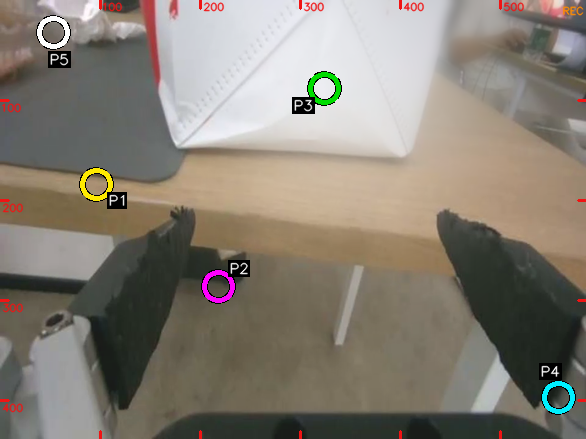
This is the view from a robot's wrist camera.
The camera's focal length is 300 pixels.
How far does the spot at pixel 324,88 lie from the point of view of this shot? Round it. 22 centimeters from the camera.
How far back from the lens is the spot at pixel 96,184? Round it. Approximately 18 centimeters.
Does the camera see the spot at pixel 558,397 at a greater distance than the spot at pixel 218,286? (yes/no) No.
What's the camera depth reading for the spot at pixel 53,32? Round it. That's 32 centimeters.
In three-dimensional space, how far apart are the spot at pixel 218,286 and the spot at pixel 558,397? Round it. Straight line: 124 centimeters.
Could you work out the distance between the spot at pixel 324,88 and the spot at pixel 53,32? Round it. Straight line: 31 centimeters.
